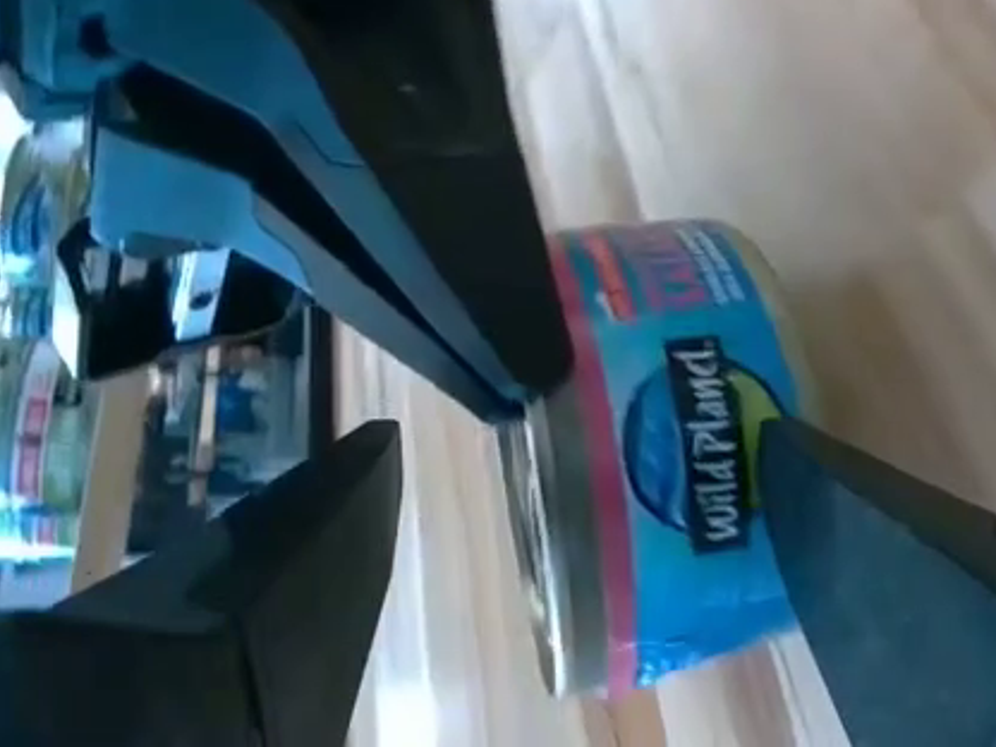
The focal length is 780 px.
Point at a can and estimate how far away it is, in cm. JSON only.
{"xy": [647, 566], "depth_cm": 10.3}
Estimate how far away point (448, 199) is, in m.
0.10
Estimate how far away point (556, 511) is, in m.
0.10
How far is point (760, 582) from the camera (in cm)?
10.6
